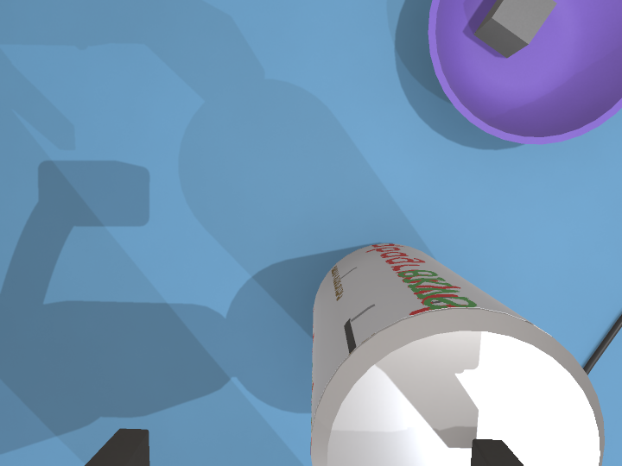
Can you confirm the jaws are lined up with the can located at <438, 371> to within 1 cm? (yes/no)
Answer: No.
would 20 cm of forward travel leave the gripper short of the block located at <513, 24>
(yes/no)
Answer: No.
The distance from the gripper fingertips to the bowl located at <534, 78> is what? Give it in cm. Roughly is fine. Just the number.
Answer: 19
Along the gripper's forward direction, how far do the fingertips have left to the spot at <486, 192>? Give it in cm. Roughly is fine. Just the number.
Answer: 12
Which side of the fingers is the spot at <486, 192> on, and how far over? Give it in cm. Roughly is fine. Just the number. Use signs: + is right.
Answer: 9
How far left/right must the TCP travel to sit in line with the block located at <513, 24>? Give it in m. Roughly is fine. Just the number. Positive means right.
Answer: 0.08
